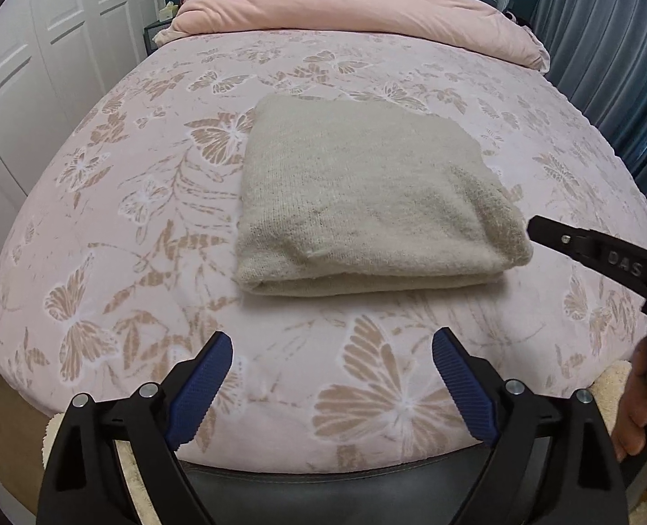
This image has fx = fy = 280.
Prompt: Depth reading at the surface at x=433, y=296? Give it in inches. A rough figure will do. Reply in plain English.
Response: Around 9 in.

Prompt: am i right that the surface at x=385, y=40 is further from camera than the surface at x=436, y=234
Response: Yes

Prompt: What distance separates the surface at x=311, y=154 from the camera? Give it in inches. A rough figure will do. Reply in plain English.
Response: 9 in, roughly.

